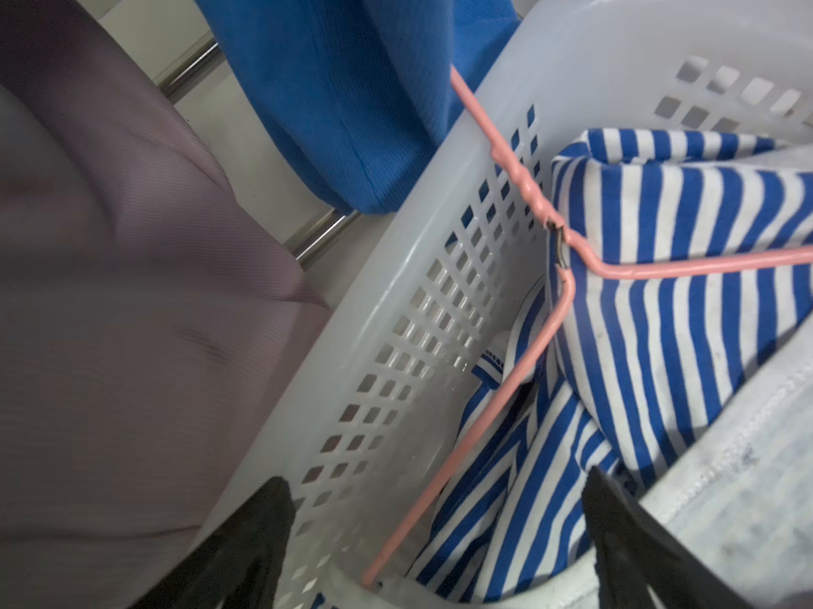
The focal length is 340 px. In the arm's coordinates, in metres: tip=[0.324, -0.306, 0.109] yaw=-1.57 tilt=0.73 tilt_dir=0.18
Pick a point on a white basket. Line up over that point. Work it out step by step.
White basket: at (380, 295)
Where the gripper would land: (463, 451)
Error right in the picture: about -0.018 m
Error up in the picture: about 0.053 m
Picture right, in the arm's axes = (cos(yaw), sin(yaw)) = (cos(-1.57), sin(-1.57)) = (0.001, -1.000)
Picture up, in the arm's axes = (-sin(yaw), cos(yaw)) = (1.000, 0.001)
Move = error right * picture right + error up * picture up = -0.018 * (0.001, -1.000) + 0.053 * (1.000, 0.001) = (0.053, 0.018) m
Target = tip + move = (0.324, -0.306) + (0.053, 0.018) = (0.377, -0.288) m
Length of the move = sqrt(0.053^2 + 0.018^2) = 0.056 m
Lined up before the move (within 0.02 m)? 0.056 >= 0.02, so no
